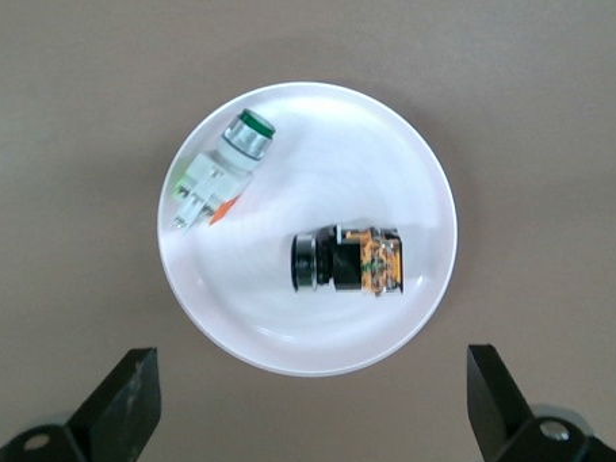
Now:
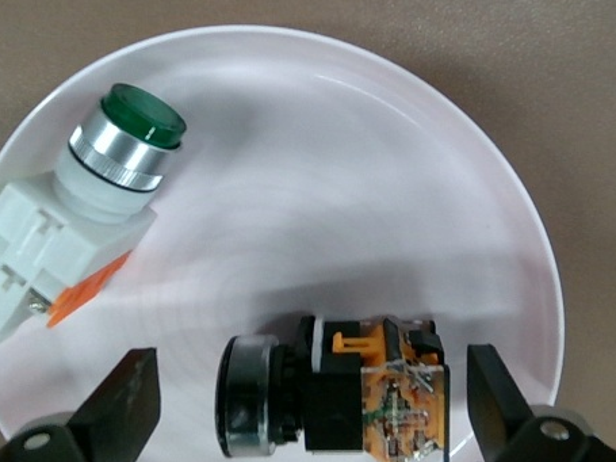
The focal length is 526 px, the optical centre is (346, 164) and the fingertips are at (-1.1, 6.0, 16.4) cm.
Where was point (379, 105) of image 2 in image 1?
[369, 120]
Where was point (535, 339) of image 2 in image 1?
[443, 237]
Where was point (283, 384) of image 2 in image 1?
[322, 253]
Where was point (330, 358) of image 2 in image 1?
[345, 240]
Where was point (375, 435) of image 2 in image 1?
[367, 276]
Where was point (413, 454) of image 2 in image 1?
[385, 285]
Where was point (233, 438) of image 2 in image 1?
[299, 280]
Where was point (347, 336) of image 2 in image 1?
[353, 232]
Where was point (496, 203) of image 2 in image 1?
[426, 173]
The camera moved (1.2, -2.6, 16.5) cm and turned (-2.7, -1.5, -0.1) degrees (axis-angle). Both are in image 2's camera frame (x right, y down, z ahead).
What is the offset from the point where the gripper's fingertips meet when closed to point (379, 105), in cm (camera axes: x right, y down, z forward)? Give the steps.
Same point in image 1: (369, 120)
Lens distortion: small, but the point shifts too little to triangulate reliably
Estimated depth: about 15.1 cm
Right of the camera = (x - centre x) * depth / focal length = (379 - 346) * 15.1 / 526 = 0.9 cm
Down from the camera = (y - centre y) * depth / focal length = (105 - 164) * 15.1 / 526 = -1.7 cm
From the fingertips = (right, down, depth) - fingertips = (0.9, -1.7, 15.1) - (-1.1, 6.0, 16.4) = (2.0, -7.7, -1.3) cm
Is that point where the fingertips would close? no
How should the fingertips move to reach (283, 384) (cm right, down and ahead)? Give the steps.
Same point in image 1: (322, 253)
Lens distortion: small
With the camera's turn undone = (322, 253) rotated by (2.7, 1.5, 0.1) degrees = (336, 228)
Disparity in y = 228 - 384 = -156 px
Pixels from centre = 228 - 164 = 64 px
Depth = (focal length * move down - pixels from centre * move ahead) / disparity = (526 * (-2.6) - 64 * 16.5) / (-156) = (-1367.6 - 1056) / (-156) = -2423.6 / (-156) = 15.5 cm
Right of the camera = (x - centre x) * depth / focal length = (283 - 346) * 15.5 / 526 = -1.9 cm
Down from the camera = (y - centre y) * depth / focal length = (384 - 164) * 15.5 / 526 = 6.5 cm
From the fingertips = (right, down, depth) - fingertips = (-1.9, 6.5, 15.5) - (-1.1, 6.0, 16.4) = (-0.8, 0.5, -0.9) cm
Is that point where the fingertips would close? yes
